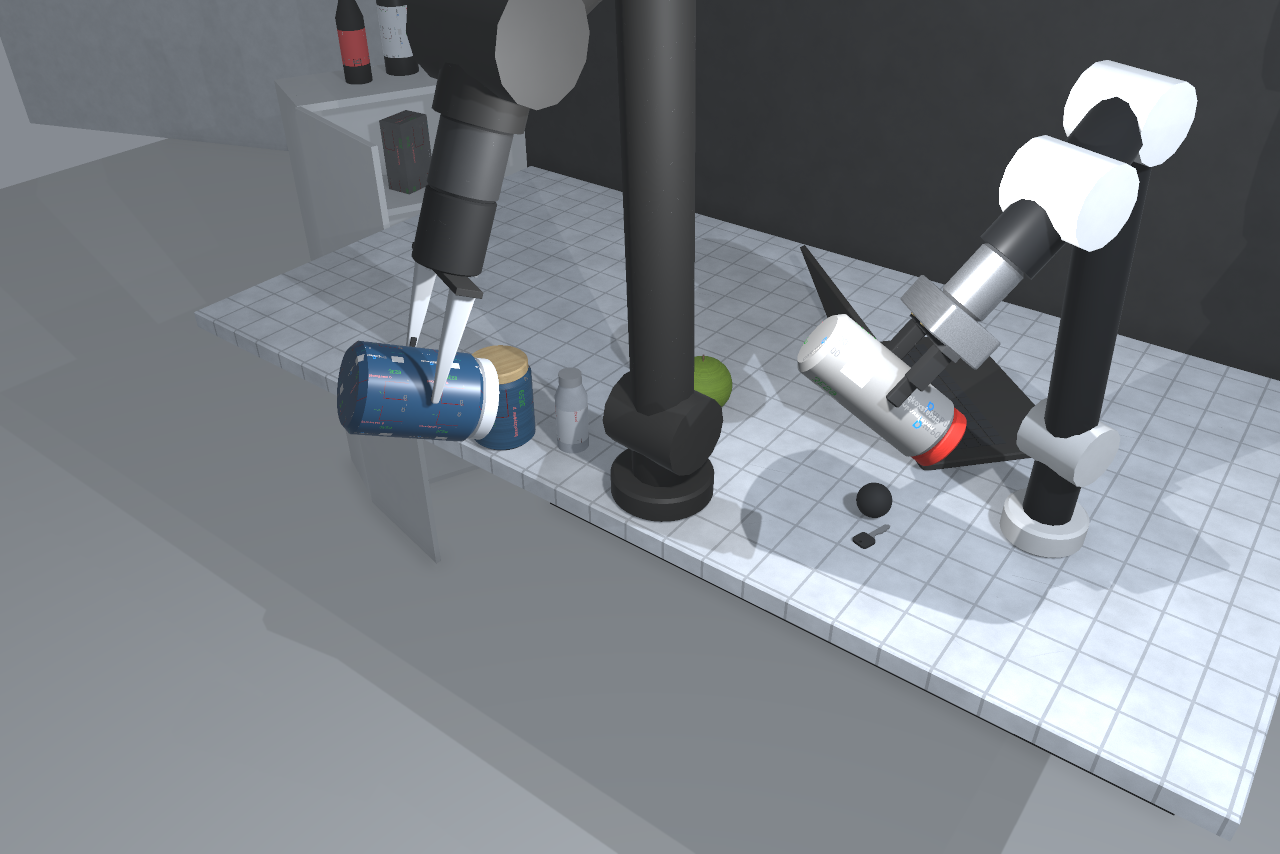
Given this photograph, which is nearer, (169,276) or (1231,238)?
(1231,238)

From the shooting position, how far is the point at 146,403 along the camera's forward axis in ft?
10.415

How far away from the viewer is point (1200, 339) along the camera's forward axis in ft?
5.032

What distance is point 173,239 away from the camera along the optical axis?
164.24 inches

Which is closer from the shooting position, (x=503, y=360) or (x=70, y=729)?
(x=503, y=360)

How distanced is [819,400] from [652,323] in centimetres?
43.3

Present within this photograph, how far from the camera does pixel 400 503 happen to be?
2599 mm

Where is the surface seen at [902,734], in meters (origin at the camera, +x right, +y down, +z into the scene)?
(0.549, 0.643, 2.136)

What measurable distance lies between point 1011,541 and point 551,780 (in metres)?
1.195

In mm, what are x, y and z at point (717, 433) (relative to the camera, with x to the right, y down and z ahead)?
(93, 8, 1227)

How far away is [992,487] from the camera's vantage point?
4.229ft

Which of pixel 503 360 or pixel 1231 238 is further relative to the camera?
pixel 1231 238

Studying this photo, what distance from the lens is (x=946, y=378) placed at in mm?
1477

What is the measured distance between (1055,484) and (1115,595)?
5.40 inches

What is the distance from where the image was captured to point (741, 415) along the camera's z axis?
142.3 centimetres

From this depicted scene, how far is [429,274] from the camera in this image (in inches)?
35.87

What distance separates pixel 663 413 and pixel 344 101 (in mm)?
1410
